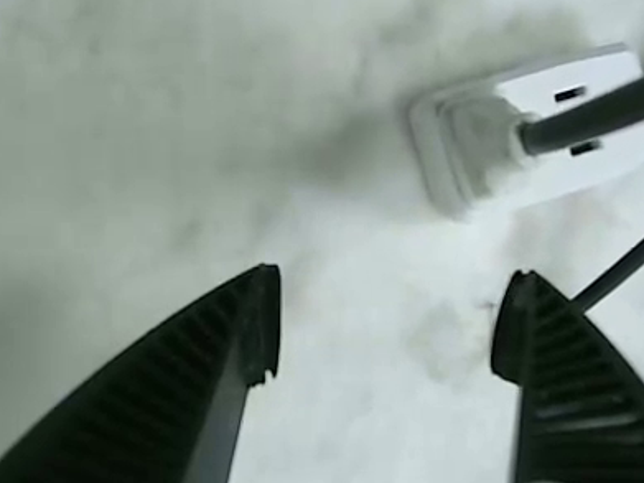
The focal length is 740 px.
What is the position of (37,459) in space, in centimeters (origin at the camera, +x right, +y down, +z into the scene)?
(-3.3, 2.5, 9.0)

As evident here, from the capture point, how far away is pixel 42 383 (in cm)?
17.2

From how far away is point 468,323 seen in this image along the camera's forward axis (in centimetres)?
17.9

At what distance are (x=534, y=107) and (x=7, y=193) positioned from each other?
12.1 cm

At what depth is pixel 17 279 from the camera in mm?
171

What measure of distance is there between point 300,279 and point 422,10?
71mm

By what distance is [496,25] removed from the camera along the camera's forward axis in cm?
17.9

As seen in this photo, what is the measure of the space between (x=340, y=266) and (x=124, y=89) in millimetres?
65

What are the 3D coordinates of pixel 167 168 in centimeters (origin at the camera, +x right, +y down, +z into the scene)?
(-3.6, -1.7, 17.3)

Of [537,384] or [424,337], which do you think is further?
[424,337]

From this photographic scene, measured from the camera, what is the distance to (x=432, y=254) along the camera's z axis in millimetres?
178

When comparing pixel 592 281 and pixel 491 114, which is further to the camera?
pixel 592 281

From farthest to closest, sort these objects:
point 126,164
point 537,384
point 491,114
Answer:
point 126,164 > point 491,114 > point 537,384

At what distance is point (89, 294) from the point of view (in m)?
0.172

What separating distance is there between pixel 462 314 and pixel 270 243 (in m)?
0.049

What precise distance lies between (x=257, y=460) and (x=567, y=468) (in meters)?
0.101

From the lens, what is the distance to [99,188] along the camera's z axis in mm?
172

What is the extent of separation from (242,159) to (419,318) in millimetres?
57

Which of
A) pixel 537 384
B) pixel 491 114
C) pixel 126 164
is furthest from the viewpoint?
pixel 126 164

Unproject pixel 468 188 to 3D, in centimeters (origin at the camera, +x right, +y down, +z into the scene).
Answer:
(3.3, -1.2, 16.5)

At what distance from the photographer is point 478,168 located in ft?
0.523

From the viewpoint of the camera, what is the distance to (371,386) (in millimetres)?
178

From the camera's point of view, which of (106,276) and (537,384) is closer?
(537,384)
